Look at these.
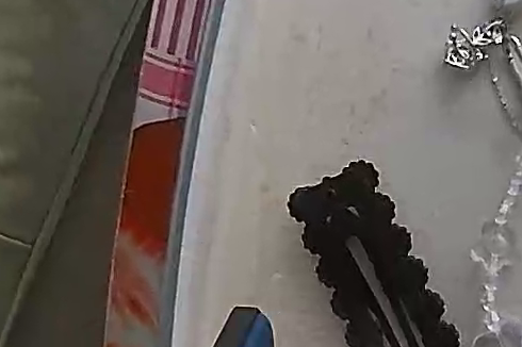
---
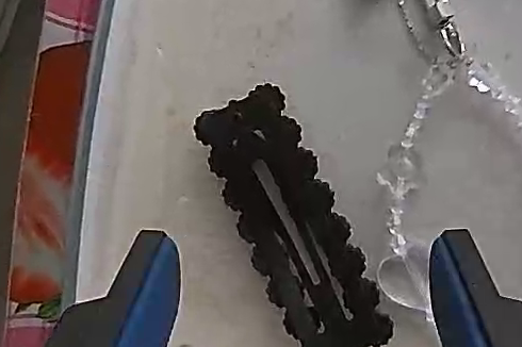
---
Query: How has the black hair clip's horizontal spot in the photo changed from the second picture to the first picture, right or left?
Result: Right
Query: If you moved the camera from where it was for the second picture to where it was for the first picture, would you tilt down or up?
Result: Up
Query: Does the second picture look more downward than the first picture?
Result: Yes
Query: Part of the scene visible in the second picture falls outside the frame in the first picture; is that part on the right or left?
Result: Right
